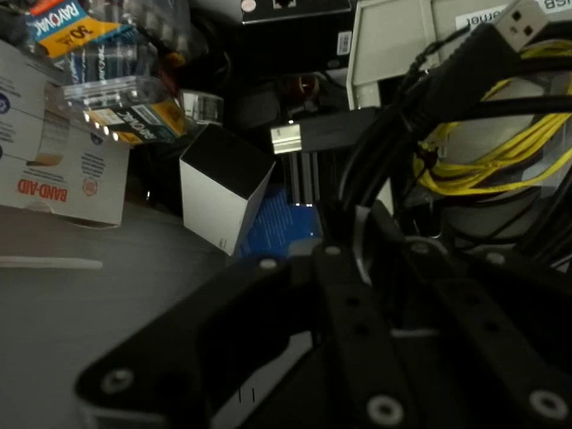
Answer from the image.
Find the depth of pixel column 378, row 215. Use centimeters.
15.4 cm from the camera.
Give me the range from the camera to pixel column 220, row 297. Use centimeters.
Close to 10.5 cm.
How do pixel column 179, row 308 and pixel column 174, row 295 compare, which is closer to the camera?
Pixel column 179, row 308 is closer.
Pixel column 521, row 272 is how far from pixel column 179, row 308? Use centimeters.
Straight line: 8.6 cm.
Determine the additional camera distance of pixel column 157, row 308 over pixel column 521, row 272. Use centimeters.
Pixel column 157, row 308 is 34.4 cm farther back.
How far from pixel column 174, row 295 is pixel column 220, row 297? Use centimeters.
Somewhere around 40.2 cm.
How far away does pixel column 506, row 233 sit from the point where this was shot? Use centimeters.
36.6 cm, roughly.
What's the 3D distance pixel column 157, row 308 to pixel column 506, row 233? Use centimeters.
Somewhere around 34.1 cm.
